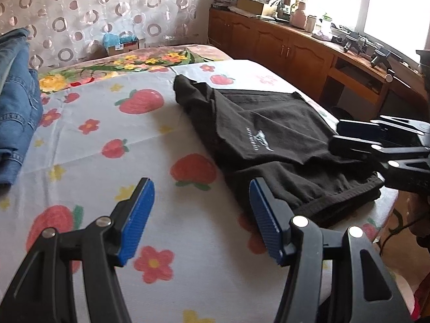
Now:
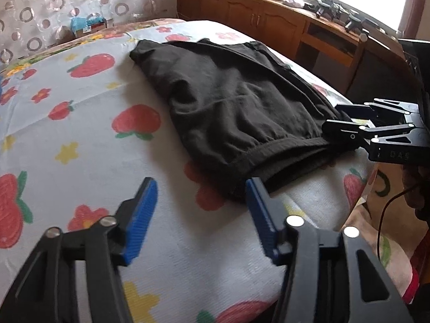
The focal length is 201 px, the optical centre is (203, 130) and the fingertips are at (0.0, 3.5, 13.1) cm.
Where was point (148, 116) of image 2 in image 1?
[204, 167]
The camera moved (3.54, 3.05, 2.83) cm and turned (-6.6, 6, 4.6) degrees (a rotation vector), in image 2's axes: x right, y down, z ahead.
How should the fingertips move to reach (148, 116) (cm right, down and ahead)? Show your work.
In image 1: (204, 167)
Lens distortion: small
Without the rotation = (204, 167) rotated by (6.6, -6, -4.6) degrees = (185, 144)
Shift in x = 185 − 148 = 37 px
Pixels from centre = 185 − 203 = -18 px
Depth = (focal length × move right − pixels from centre × move ahead) / shift = (201 × 3.54 − (-18) × 2.83) / 37 = (711.54 − (-50.94)) / 37 = 762.48 / 37 = 20.6 cm
Right of the camera ≈ -5.8 cm
Down from the camera ≈ -1.5 cm
Offset = (right, down, depth) − fingertips = (-5.8, -1.5, 20.6) − (0.0, 3.5, 13.1) = (-5.8, -5.0, 7.5) cm
Between the fingers? no
